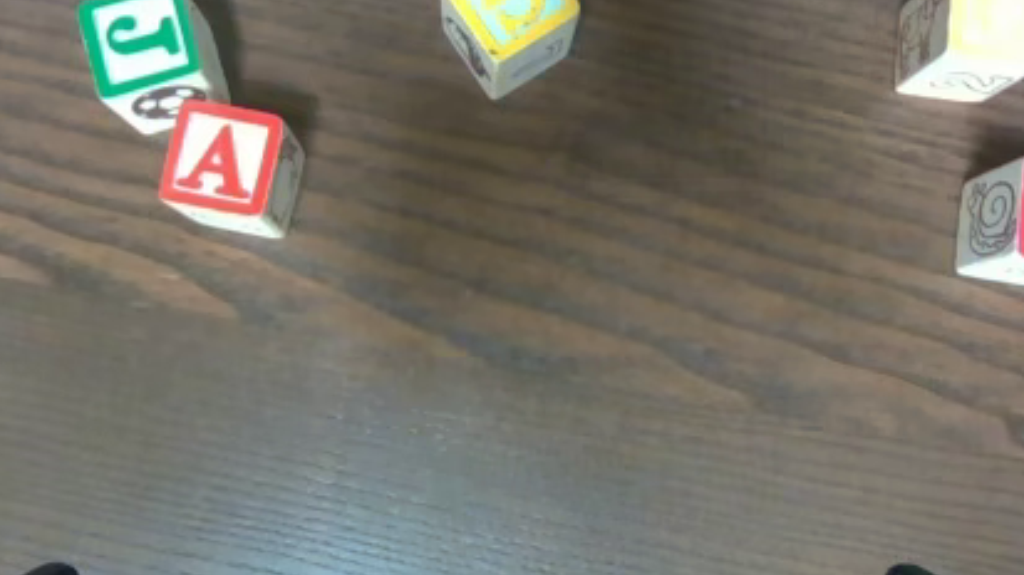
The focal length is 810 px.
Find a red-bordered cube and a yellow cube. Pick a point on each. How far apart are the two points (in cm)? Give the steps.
Red-bordered cube: pixel (236, 157), depth ≈ 22.3 cm
Yellow cube: pixel (980, 16), depth ≈ 22.6 cm
Difference in the image plane ≈ 21.3 cm
Depth difference = 22.6 − 22.3 = 0.3 cm
Straight-line distance = √(difference in the image plane² + depth difference²) = √(21.3² + 0.3²) = 21.3 cm
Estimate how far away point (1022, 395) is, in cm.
24.8
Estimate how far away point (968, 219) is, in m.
0.248
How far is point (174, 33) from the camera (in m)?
0.226
